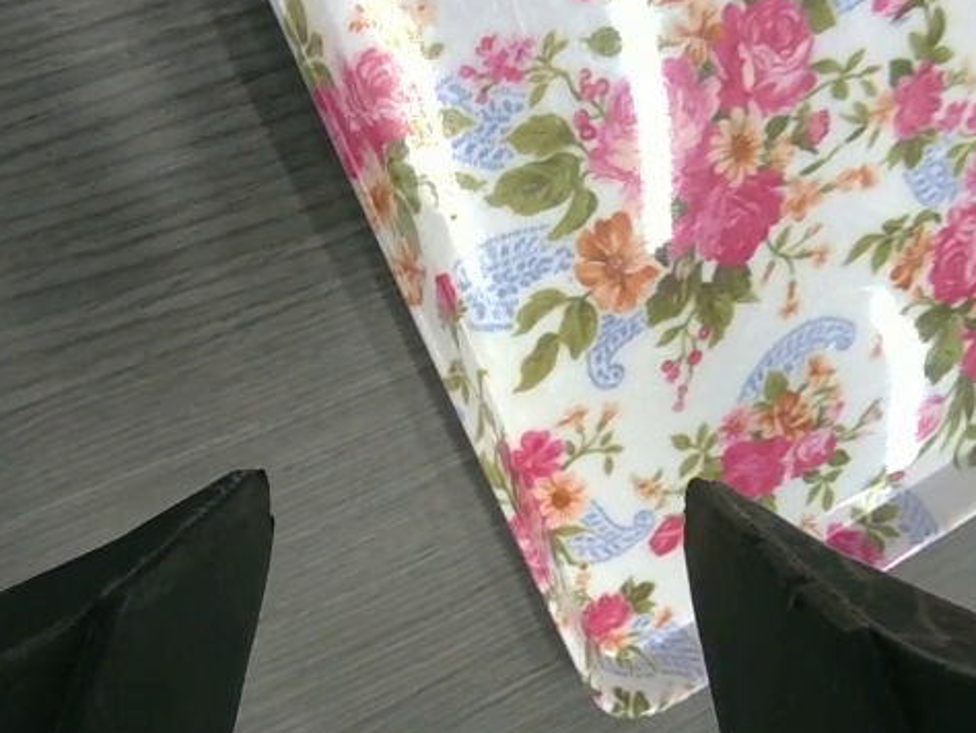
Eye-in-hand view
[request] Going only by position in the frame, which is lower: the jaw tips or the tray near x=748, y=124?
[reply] the jaw tips
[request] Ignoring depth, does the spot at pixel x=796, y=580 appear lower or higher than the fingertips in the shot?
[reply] lower
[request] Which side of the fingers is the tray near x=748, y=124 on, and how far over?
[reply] 6.3 centimeters to the right
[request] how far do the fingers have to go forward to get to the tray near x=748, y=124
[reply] 9.9 centimeters
